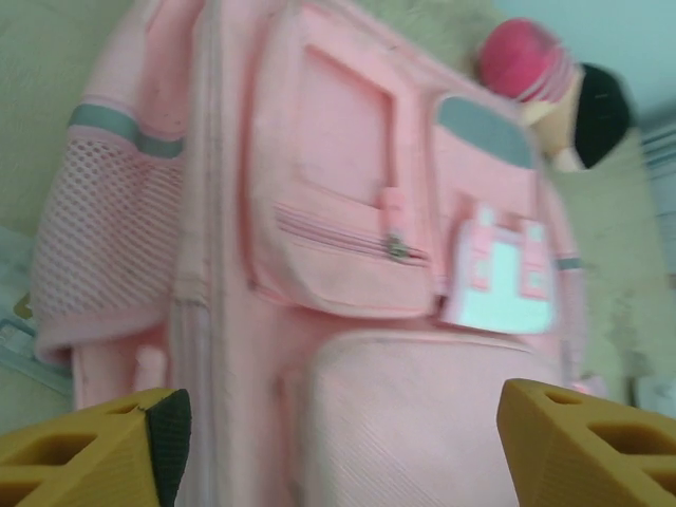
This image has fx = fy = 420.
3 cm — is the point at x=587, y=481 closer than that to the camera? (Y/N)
N
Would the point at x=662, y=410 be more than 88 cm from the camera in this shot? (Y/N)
N
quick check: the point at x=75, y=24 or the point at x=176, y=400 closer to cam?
the point at x=176, y=400
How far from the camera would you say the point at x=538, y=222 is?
31.8 cm
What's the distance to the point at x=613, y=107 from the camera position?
42.4 cm
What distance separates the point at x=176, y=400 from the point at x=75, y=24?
21.4 cm
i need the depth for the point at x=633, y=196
62.8 cm
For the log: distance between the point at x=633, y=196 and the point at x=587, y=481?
71.5 cm
